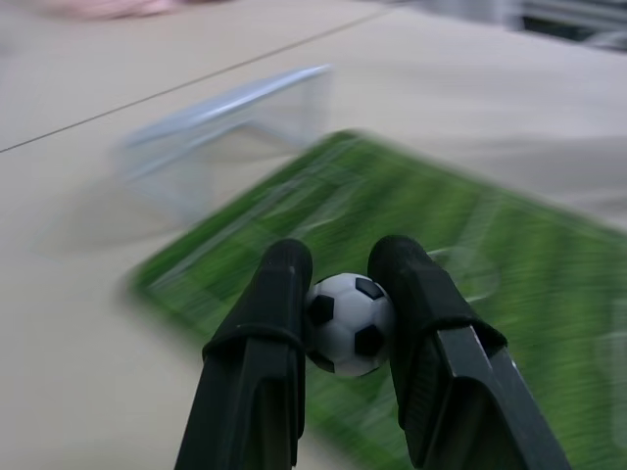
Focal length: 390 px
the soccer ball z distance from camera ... 7.5 cm
